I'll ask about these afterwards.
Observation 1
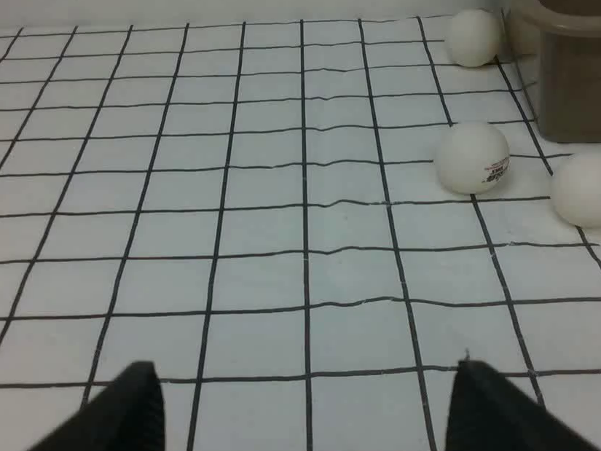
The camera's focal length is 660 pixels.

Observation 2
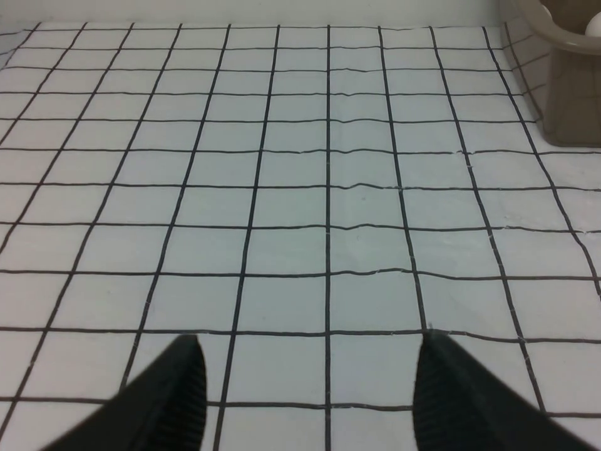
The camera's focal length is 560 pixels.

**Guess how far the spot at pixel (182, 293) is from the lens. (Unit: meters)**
0.300

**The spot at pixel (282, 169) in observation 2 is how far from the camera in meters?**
0.382

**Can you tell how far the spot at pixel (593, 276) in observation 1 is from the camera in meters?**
0.320

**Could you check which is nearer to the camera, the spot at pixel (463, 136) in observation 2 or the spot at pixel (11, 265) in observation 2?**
spot at pixel (11, 265) in observation 2

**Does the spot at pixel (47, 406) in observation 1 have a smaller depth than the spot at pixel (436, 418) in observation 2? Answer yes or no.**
No.

